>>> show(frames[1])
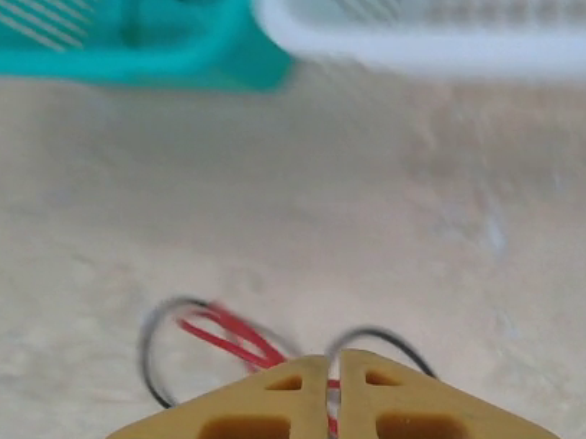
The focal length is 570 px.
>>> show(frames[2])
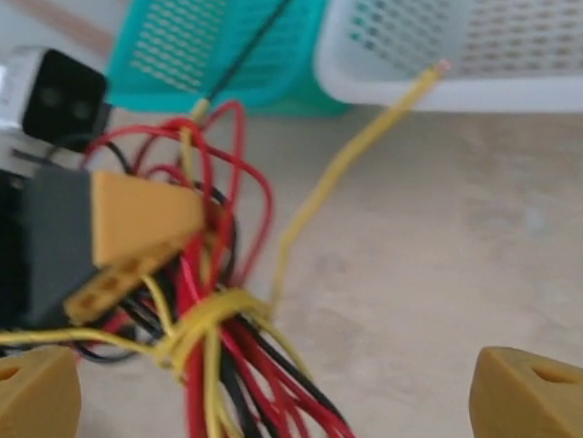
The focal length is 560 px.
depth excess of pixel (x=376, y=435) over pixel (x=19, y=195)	15.6cm
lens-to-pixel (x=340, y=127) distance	46.6cm
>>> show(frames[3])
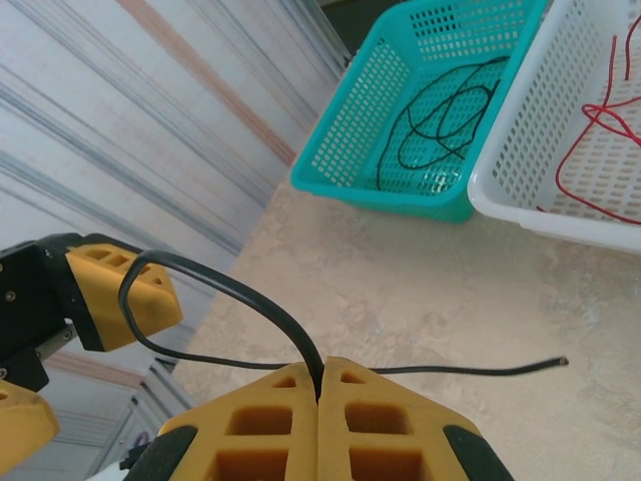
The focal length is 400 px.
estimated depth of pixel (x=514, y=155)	40.6cm
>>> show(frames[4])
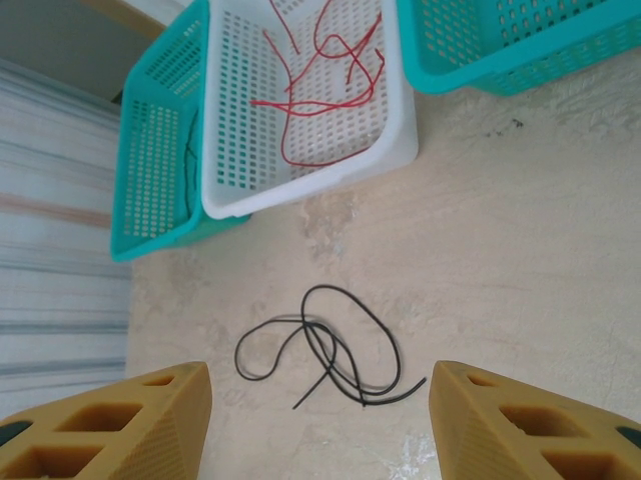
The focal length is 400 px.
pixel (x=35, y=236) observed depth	74.8cm
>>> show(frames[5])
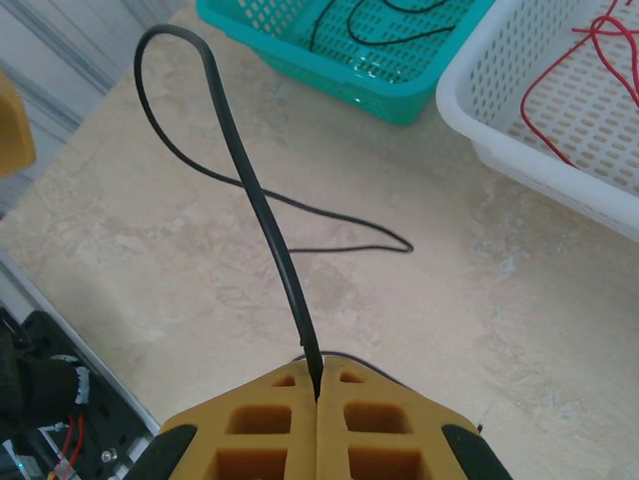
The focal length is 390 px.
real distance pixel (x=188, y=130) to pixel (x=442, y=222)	31.8cm
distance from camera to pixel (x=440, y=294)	34.4cm
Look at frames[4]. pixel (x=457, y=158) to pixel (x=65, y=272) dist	76.2cm
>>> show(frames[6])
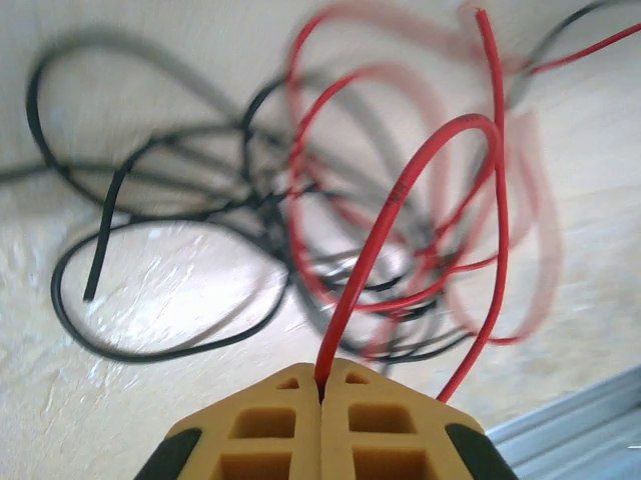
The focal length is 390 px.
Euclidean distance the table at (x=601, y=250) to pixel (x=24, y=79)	31.8cm
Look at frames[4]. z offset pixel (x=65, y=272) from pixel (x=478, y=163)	41.9cm
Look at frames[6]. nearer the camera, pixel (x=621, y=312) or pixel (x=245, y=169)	Pixel (x=245, y=169)
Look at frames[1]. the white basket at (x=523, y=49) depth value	19.7cm
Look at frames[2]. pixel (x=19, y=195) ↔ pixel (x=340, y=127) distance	29.5cm
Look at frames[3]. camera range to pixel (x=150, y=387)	69.1cm
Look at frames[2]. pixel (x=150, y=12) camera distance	54.5cm
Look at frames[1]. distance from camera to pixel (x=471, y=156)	30.2cm
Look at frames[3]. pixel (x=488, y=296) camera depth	42.7cm
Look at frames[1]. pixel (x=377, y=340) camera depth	30.2cm
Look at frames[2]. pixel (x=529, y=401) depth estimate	7.8cm
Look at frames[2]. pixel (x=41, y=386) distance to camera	8.3cm
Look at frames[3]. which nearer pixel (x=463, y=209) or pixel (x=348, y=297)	Pixel (x=463, y=209)
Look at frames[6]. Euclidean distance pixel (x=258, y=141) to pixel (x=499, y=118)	12.5cm
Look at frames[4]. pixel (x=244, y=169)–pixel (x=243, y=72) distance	13.9cm
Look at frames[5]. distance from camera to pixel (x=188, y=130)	47.7cm
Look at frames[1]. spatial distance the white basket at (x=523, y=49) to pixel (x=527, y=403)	16.2cm
